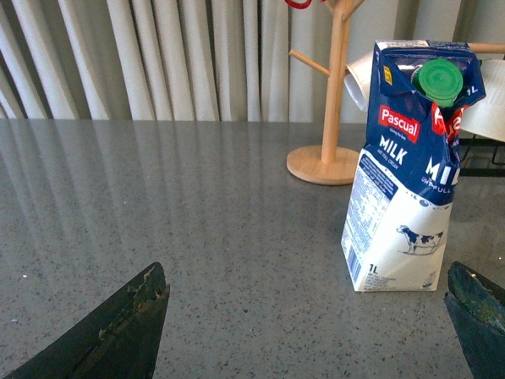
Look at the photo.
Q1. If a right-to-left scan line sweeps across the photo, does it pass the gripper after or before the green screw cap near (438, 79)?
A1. after

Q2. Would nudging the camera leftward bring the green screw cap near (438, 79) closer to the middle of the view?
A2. no

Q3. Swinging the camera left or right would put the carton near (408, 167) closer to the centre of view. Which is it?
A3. right

